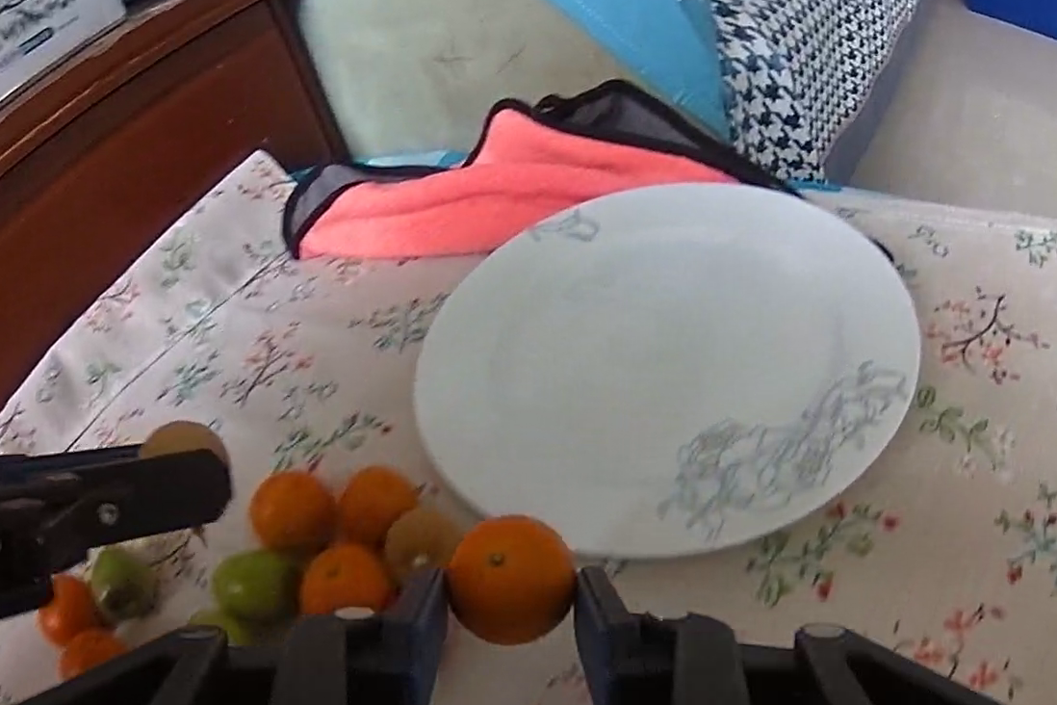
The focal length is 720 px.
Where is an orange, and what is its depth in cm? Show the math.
Pixel: (513, 567)
Opposite edges: (504, 517), (520, 643)
Size in pixels = sqrt((520 - 504)^2 + (643 - 517)^2) = 127 px
Real size ≈ 2.5 cm
Distance from the camera = focal length * real size / size in pixels = 720 * 2.5 / 127 = 14.2 cm
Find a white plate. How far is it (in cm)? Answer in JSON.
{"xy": [668, 372], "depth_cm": 27.7}
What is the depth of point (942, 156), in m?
0.89
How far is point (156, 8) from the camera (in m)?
0.40
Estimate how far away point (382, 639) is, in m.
0.10
